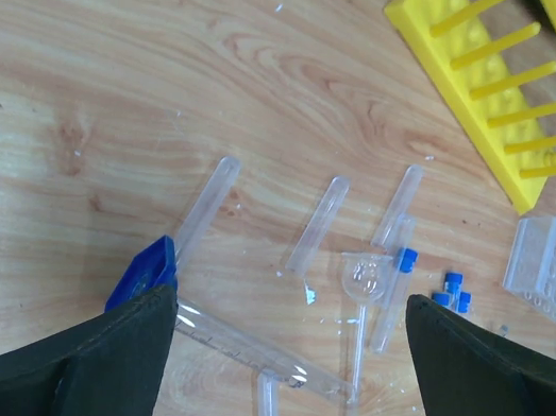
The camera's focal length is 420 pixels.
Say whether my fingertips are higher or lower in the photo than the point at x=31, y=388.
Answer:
Higher
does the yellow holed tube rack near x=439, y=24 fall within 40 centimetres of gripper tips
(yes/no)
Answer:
Yes
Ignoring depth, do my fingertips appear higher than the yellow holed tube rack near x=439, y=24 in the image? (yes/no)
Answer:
No
